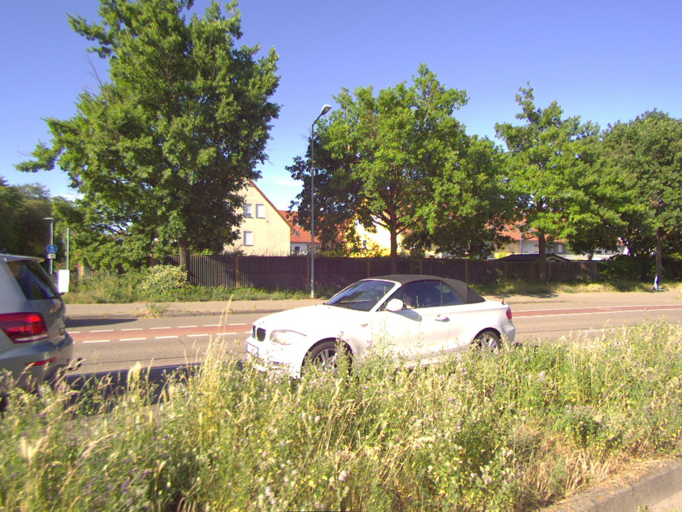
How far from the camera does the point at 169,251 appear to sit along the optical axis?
20.9 metres

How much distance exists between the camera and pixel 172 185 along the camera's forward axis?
15.9 meters

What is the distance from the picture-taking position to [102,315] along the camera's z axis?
1334 centimetres

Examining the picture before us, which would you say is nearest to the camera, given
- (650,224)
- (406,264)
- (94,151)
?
(94,151)

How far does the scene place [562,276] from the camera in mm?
33020

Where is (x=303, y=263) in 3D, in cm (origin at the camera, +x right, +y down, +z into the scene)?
(-209, 39, 2308)

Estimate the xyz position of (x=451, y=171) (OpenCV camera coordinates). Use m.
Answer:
(5.03, -3.74, 19.56)

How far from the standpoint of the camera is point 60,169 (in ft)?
60.1

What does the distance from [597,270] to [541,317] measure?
26.2 meters

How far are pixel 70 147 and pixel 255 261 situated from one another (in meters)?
9.59

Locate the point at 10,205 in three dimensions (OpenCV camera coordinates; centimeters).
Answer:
(-3530, -516, 4333)

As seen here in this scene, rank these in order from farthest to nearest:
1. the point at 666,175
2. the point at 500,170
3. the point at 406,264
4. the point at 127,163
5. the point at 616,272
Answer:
the point at 616,272, the point at 666,175, the point at 406,264, the point at 500,170, the point at 127,163

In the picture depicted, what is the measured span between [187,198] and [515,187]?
19.2 meters

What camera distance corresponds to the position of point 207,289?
1868 cm

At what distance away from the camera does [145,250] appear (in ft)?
63.0

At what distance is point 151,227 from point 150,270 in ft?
10.6

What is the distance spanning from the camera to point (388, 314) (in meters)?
5.61

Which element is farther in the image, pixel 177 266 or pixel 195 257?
pixel 195 257

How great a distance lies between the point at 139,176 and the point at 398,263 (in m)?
16.1

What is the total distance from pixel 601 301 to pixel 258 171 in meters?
18.1

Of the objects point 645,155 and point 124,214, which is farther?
point 645,155

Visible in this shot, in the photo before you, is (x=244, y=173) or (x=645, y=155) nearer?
(x=244, y=173)

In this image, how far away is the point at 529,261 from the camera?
103ft
